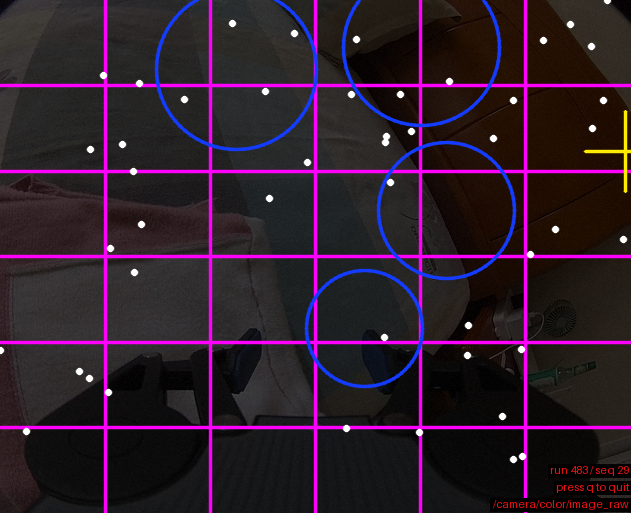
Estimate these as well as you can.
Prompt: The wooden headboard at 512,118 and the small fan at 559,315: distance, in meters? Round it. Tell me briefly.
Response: I get 0.54 meters.

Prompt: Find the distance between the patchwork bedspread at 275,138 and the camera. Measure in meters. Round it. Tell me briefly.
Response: Approximately 0.36 meters.

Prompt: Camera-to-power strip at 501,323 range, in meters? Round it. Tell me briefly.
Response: The power strip at 501,323 sits about 0.59 meters away.

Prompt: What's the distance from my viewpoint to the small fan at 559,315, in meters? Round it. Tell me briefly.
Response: 0.59 meters, roughly.

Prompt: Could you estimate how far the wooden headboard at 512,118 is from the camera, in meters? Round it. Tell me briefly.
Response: Estimated at 0.50 meters.

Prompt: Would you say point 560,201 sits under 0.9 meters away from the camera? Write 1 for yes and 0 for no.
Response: 1

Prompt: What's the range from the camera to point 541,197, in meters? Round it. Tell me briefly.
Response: About 0.50 meters from the camera.

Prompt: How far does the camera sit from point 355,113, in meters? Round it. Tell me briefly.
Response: Approximately 0.55 meters.

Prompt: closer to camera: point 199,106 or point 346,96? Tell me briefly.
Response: It looks like point 199,106 is nearer.

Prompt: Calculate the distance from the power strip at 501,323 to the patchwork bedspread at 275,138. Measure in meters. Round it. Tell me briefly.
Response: About 0.62 meters, straight-line.

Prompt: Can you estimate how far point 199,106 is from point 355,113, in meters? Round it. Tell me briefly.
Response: ~0.36 meters

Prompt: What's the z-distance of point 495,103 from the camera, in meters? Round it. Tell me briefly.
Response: It's 0.52 meters away.

